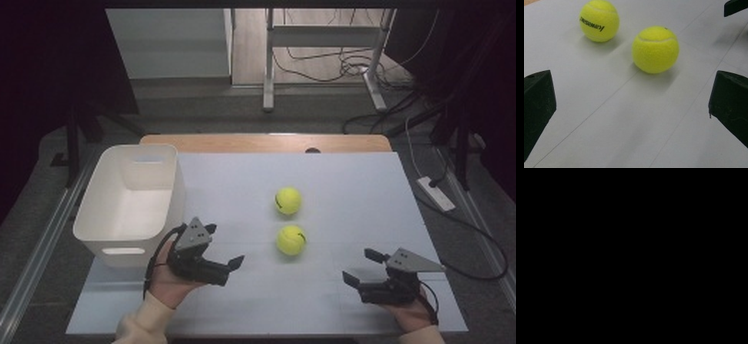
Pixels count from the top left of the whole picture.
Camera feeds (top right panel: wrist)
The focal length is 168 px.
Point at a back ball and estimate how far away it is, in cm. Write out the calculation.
Position in the image: (598, 19)
Edges: (579, 20), (618, 20)
Apparent span = 618 - 579 = 39 px
Real span ~ 6.2 cm
Distance from the camera = focal length * real span / apparent span = 168 * 6.2 / 39 = 26.7 cm
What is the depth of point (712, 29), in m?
0.35
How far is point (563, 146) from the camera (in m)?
0.18
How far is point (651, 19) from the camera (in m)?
0.36
